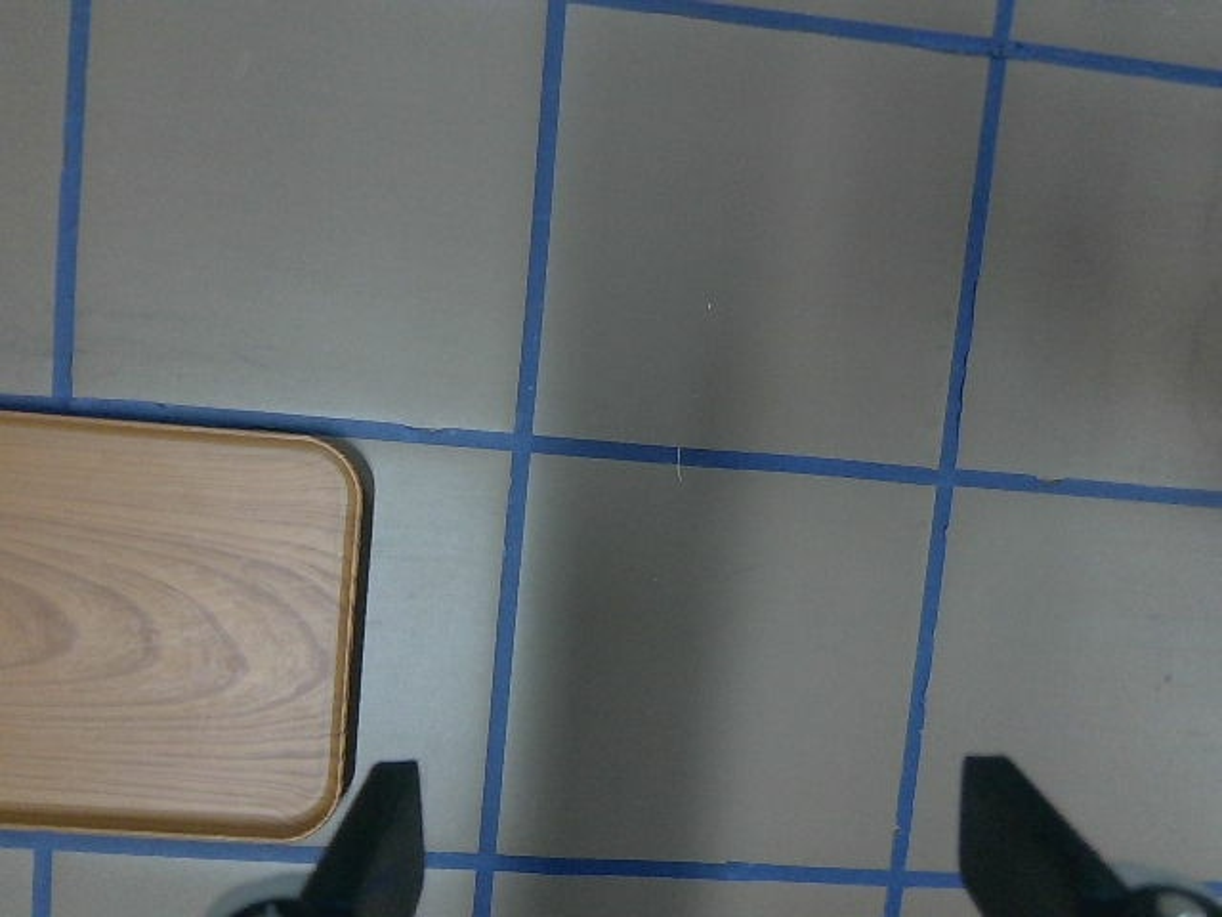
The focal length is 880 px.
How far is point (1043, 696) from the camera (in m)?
0.520
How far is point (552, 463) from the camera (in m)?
0.488
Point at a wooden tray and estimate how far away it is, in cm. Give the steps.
Pixel: (180, 562)
Opposite edges: (163, 832), (184, 429)
Apparent size = sqrt((184 - 163)^2 + (832 - 429)^2) = 404 px
Actual size: about 22.3 cm
Distance = focal length * actual size / apparent size = 880 * 22.3 / 404 = 48.6 cm
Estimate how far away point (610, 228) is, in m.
0.481
